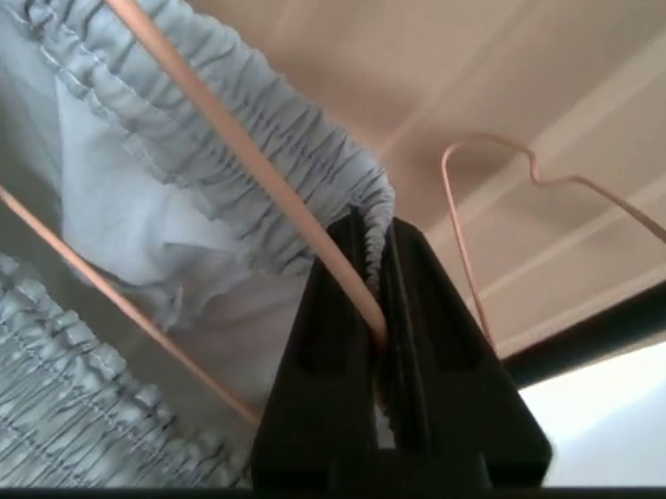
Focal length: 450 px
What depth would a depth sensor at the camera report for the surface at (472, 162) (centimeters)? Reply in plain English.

From the viewpoint of this photo, the surface at (472, 162) is 51.7 cm away.

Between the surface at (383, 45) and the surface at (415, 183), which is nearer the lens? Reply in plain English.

When the surface at (415, 183) and the surface at (383, 45) are compared by distance to the camera, the closer is the surface at (383, 45).

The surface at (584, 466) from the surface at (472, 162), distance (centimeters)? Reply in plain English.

The segment joining the surface at (584, 466) and the surface at (472, 162) has a length of 77.1 cm.

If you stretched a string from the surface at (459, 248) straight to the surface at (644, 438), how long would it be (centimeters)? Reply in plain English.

The segment joining the surface at (459, 248) and the surface at (644, 438) has a length of 58.1 cm.

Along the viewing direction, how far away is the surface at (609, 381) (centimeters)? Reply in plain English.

The camera sees the surface at (609, 381) at a depth of 89.2 cm.

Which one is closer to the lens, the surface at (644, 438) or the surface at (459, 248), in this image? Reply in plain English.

In the depth comparison of the surface at (644, 438) and the surface at (459, 248), the closer one is the surface at (459, 248).

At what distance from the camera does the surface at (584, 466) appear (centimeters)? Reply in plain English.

In camera coordinates, the surface at (584, 466) has a depth of 91.6 cm.

